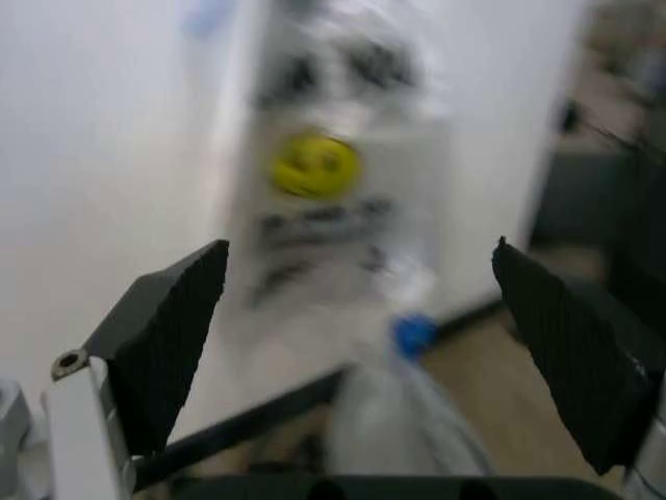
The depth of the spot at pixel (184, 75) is 35 centimeters.
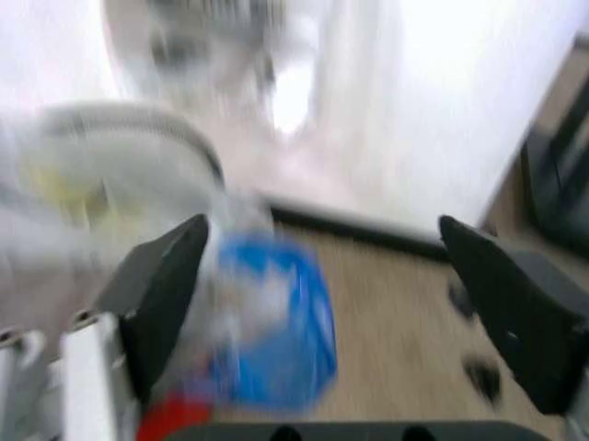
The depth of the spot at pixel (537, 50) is 42 centimeters.
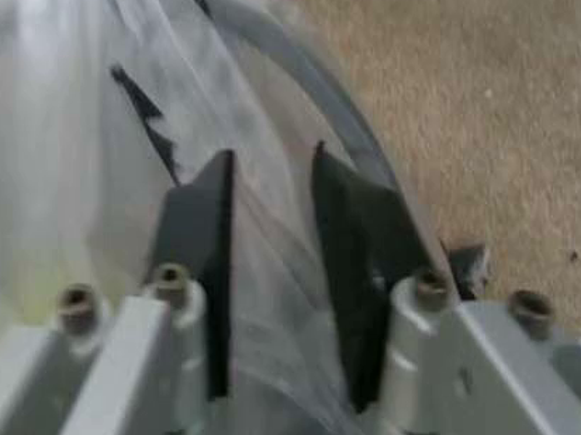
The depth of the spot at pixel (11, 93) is 16 centimeters.
